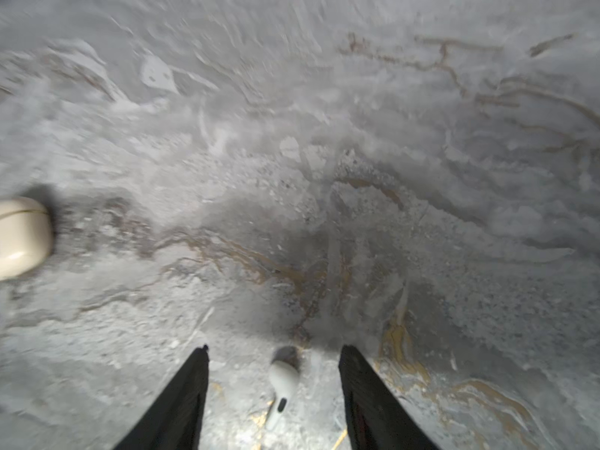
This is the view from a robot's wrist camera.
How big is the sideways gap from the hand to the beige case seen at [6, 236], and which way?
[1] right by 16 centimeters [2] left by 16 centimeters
2
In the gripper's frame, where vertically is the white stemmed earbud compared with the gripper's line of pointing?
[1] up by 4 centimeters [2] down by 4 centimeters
2
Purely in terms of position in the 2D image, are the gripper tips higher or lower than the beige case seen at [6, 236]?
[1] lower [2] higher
1
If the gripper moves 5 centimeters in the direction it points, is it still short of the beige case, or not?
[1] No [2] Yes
2
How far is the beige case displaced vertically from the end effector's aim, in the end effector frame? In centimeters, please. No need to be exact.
Up by 1 centimeter
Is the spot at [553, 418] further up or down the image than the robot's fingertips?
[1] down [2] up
1
